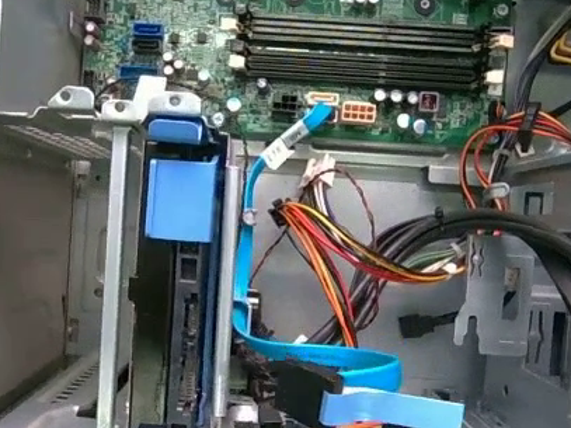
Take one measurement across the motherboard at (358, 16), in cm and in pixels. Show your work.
Physical size ≈ 24.3 cm
Endpoints: (88, 7), (510, 22)
Apparent size = √((510 − 88)² + (22 − 7)²) = 422 px
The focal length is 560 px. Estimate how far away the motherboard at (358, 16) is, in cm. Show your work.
Depth = focal length × physical size ÷ apparent size = 560 × 24.3 ÷ 422 = 32.2 cm
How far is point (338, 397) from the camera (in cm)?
13.0
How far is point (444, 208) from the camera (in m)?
0.333
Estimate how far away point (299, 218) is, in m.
0.292
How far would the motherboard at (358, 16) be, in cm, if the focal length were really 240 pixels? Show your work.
Depth = focal length × physical size ÷ apparent size = 240 × 24.3 ÷ 422 = 13.8 cm
